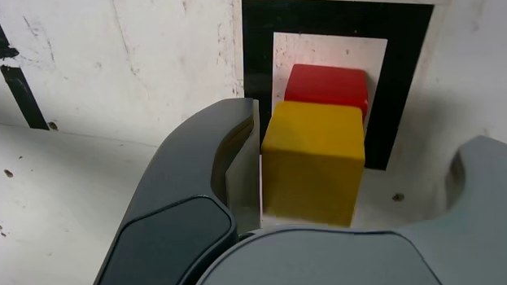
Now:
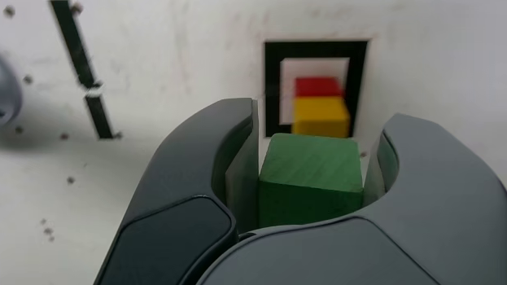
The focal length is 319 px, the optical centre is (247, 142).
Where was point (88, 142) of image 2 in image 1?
[18, 129]
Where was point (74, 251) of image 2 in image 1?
[29, 251]
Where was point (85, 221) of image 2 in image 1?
[33, 221]
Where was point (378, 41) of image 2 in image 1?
[451, 8]
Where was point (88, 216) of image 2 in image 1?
[36, 217]
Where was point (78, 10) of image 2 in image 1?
out of view
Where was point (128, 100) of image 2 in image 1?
[56, 79]
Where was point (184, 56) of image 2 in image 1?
[120, 17]
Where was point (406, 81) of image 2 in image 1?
[497, 90]
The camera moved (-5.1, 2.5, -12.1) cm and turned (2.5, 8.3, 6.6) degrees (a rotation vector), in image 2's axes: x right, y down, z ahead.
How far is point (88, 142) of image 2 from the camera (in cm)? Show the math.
Same point in image 1: (18, 129)
Lens distortion: small
With the camera's turn undone = (18, 129) rotated by (-2.5, -8.3, -6.6) degrees = (-60, 175)
Parallax in x = -60 − 88 = -148 px
Pixels from centre = -60 − 247 = -307 px
Depth = (focal length × move right − pixels from centre × move ahead) / parallax = (319 × (-5.1) − (-307) × (-12.1)) / (-148) = (-1626.9 − 3714.7) / (-148) = -5341.6 / (-148) = 36.1 cm
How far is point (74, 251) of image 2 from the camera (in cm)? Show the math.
Same point in image 1: (29, 251)
Lens distortion: small
With the camera's turn undone = (29, 251) rotated by (-2.5, -8.3, -6.6) degrees = (-34, 312)
Parallax in x = -34 − 74 = -108 px
Pixels from centre = -34 − 247 = -281 px
Depth = (focal length × move right − pixels from centre × move ahead) / parallax = (319 × (-5.1) − (-281) × (-12.1)) / (-108) = (-1626.9 − 3400.1) / (-108) = -5027 / (-108) = 46.5 cm
